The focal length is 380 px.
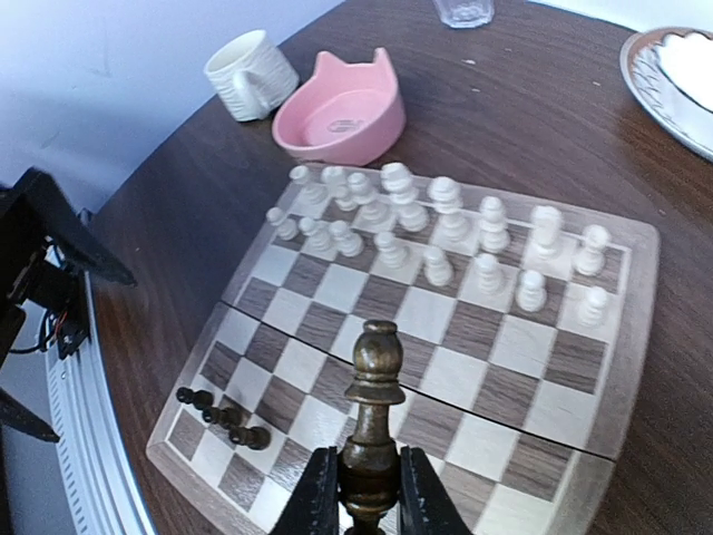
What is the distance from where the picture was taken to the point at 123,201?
1.647ft

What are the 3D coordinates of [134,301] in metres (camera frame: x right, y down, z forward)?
(-0.256, 0.042, 0.371)

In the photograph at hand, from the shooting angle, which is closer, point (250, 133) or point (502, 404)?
point (502, 404)

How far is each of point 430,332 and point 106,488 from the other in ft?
1.12

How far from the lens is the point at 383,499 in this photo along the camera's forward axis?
80 millimetres

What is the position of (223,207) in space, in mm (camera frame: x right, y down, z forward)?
(-148, -60, 383)

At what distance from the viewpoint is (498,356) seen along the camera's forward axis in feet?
0.63

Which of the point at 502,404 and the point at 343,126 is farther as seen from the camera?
the point at 343,126

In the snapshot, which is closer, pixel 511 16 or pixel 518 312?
pixel 518 312

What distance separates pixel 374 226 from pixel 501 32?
1.037ft

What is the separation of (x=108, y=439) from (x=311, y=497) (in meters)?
0.35

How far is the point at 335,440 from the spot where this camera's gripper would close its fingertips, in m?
0.12

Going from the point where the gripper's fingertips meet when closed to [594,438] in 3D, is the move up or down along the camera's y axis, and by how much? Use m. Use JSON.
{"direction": "down", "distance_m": 0.033}

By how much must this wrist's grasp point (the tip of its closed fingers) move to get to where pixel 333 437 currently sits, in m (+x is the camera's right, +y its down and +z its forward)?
(-0.018, 0.045, 0.110)

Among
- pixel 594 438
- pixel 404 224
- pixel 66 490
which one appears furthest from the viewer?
pixel 66 490

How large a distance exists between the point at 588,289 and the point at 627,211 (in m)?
0.09

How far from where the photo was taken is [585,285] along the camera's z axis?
0.19m

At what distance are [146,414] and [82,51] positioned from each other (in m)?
0.55

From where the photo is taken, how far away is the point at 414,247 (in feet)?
0.80

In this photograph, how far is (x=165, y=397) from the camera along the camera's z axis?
0.29 metres

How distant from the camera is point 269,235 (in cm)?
30.0

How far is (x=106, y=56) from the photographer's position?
0.45 m

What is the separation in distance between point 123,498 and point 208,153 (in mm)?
416

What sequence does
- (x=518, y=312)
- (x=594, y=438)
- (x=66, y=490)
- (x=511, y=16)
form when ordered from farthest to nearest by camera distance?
(x=511, y=16) > (x=66, y=490) > (x=518, y=312) > (x=594, y=438)

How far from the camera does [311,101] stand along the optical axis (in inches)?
15.13

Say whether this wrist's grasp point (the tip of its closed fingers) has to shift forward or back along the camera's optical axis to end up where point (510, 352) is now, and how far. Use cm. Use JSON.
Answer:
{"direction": "forward", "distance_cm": 9.7}

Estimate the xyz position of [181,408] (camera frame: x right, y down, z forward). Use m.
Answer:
(-0.137, 0.109, 0.249)
